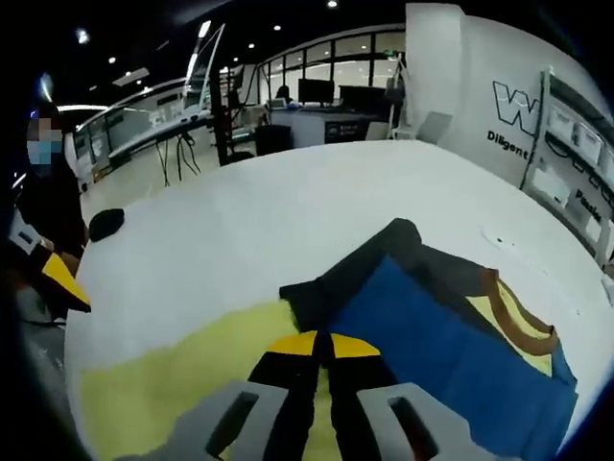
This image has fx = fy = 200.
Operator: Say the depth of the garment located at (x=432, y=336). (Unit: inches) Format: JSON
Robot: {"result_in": 4.5}
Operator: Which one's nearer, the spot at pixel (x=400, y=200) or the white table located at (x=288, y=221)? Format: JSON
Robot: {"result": "white table located at (x=288, y=221)"}
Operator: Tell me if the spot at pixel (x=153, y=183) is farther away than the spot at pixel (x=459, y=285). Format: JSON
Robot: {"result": true}
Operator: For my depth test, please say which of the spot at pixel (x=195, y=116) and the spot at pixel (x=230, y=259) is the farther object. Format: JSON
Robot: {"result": "spot at pixel (x=195, y=116)"}
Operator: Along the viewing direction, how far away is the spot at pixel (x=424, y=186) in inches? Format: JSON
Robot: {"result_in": 13.1}
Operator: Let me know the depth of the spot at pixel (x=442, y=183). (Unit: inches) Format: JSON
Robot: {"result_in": 14.1}
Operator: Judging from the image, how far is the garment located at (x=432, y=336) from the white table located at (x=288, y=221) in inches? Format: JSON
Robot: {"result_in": 7.4}
